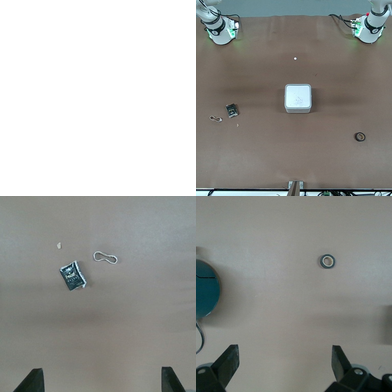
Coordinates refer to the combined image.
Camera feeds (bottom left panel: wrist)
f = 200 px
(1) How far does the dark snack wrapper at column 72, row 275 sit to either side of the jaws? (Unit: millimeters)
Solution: left: 111 mm
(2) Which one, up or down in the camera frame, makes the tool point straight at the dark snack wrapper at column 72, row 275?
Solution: up
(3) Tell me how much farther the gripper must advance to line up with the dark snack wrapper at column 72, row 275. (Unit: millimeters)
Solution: 424 mm
